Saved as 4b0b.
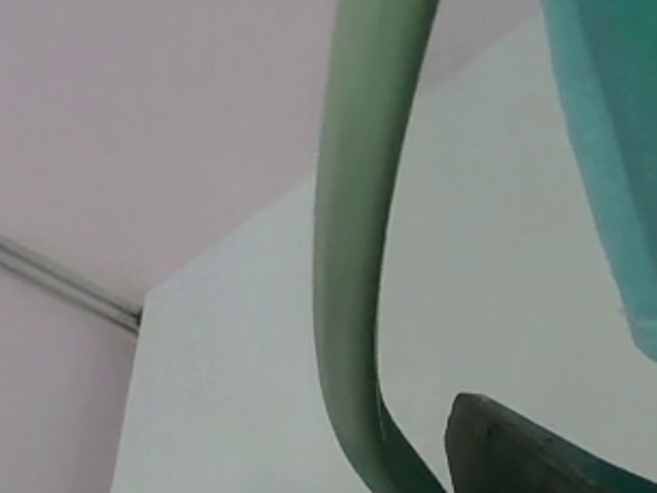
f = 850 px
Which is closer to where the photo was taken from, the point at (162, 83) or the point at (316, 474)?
the point at (316, 474)

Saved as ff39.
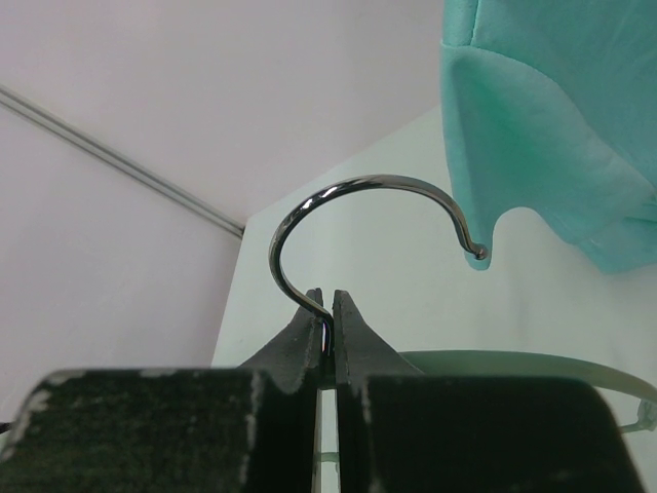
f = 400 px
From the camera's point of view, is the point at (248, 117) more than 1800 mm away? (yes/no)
no

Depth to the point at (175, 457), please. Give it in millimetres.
30 mm

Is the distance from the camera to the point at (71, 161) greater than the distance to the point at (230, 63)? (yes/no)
yes

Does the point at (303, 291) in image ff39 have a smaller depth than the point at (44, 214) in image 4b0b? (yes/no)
yes

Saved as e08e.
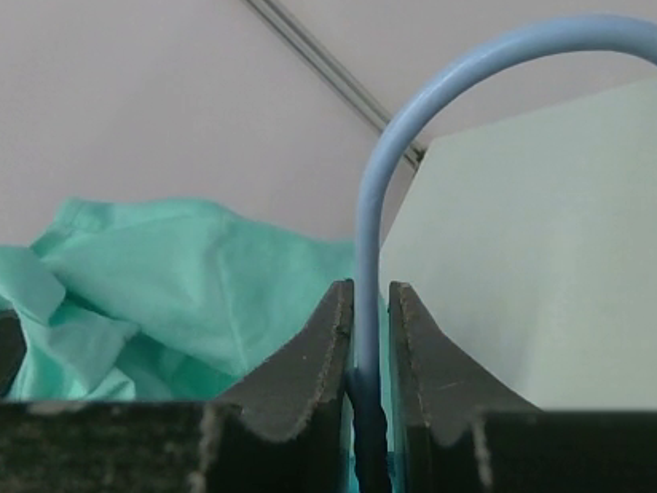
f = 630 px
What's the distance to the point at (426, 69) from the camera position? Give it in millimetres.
957 mm

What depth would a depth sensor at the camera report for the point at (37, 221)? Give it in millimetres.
794 mm

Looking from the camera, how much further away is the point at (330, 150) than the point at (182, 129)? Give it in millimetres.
149 mm

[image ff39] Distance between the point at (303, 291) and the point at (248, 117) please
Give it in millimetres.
378 mm

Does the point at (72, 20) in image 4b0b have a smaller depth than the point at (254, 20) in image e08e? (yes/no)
yes

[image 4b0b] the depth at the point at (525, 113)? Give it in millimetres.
768 mm

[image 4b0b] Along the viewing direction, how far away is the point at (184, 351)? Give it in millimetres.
1012 mm

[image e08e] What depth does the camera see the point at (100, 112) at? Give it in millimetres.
846 mm

